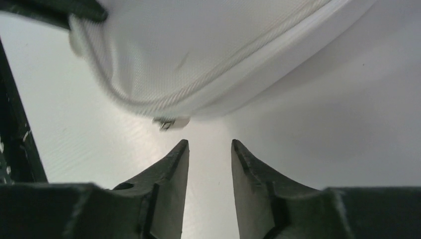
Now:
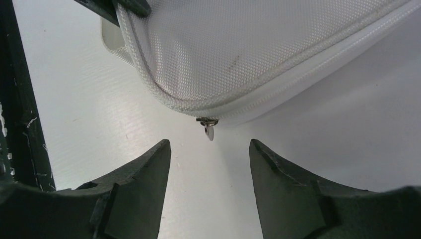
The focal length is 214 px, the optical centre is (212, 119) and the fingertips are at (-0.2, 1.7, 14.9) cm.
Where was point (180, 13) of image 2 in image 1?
[134, 15]
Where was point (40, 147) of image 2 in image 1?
[35, 157]
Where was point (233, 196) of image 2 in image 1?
[221, 192]
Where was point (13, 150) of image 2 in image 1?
[11, 163]
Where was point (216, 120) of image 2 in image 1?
[174, 119]
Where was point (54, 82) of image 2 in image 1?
[42, 95]
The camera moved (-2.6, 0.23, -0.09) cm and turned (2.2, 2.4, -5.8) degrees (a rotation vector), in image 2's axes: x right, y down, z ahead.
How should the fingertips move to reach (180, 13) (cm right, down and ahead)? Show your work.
Match in image 1: (134, 15)
Lens distortion: small
Corrected for the turn = (134, 15) rotated by (-2.2, -2.4, 5.8) degrees = (136, 16)
Shift in x = 136 - 180 = -44 px
Pixels from centre = 136 - 212 = -76 px
Depth = (focal length * move right - pixels from centre * move ahead) / shift = (214 * (-2.6) - (-76) * (-0.09)) / (-44) = (-556.4 - 6.84) / (-44) = -563.24 / (-44) = 12.8 cm
Right of the camera = (x - centre x) * depth / focal length = (180 - 212) * 12.8 / 214 = -1.9 cm
Down from the camera = (y - centre y) * depth / focal length = (13 - 119) * 12.8 / 214 = -6.3 cm
Offset = (right, down, depth) - fingertips = (-1.9, -6.3, 12.8) - (-0.2, 1.7, 14.9) = (-1.7, -8.0, -2.1) cm
Between the fingers? no
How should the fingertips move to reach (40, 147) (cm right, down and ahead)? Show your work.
Match in image 1: (35, 157)
Lens distortion: small
Corrected for the turn = (35, 157) rotated by (-2.2, -2.4, 5.8) degrees = (15, 148)
Shift in x = 15 - 40 = -25 px
Pixels from centre = 15 - 212 = -197 px
Depth = (focal length * move right - pixels from centre * move ahead) / shift = (214 * (-2.6) - (-197) * (-0.09)) / (-25) = (-556.4 - 17.73) / (-25) = -574.13 / (-25) = 23.0 cm
Right of the camera ~ -18.7 cm
Down from the camera ~ 3.0 cm
Offset = (right, down, depth) - fingertips = (-18.7, 3.0, 23.0) - (-0.2, 1.7, 14.9) = (-18.5, 1.3, 8.1) cm
Between the fingers? no
